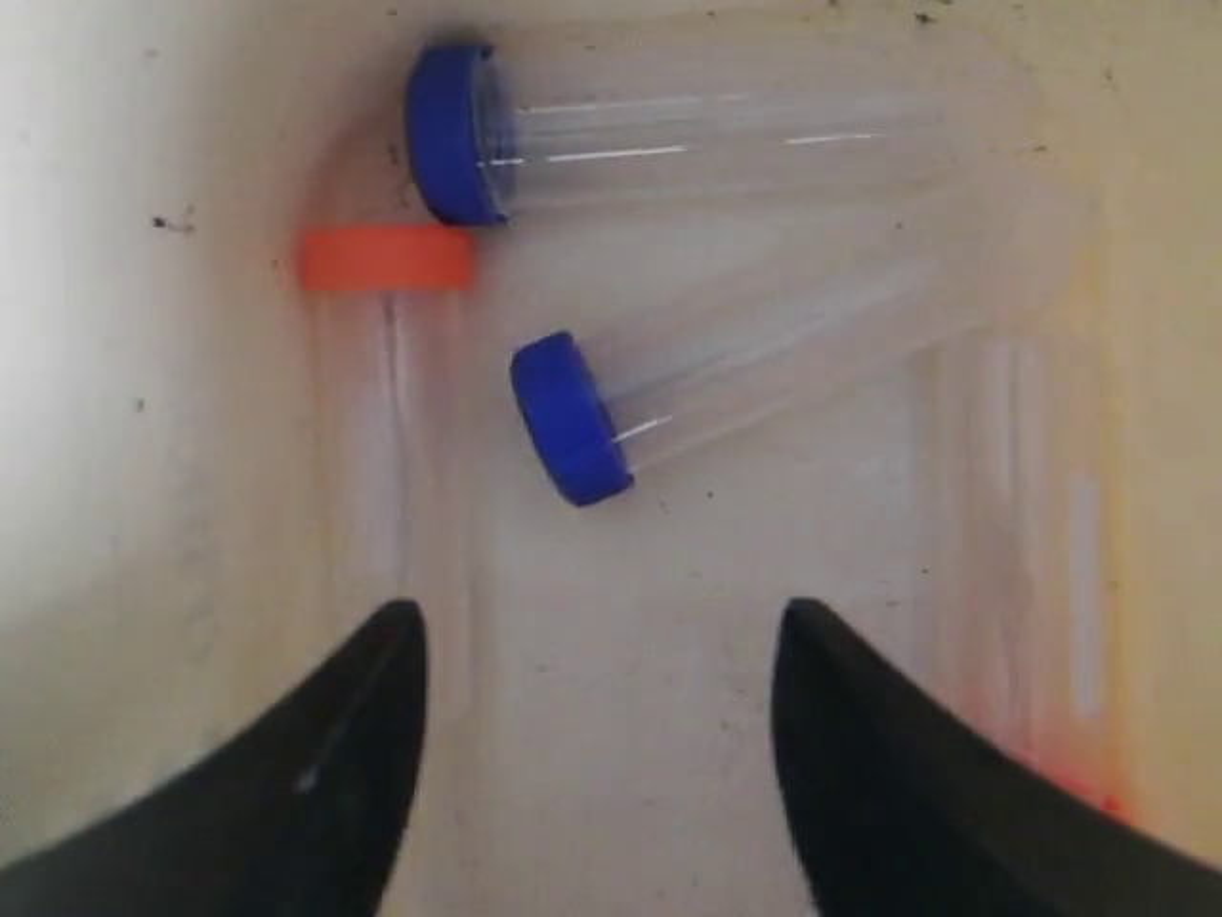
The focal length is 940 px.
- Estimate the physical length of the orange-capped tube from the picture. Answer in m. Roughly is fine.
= 0.04
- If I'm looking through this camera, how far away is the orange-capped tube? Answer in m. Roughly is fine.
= 0.19
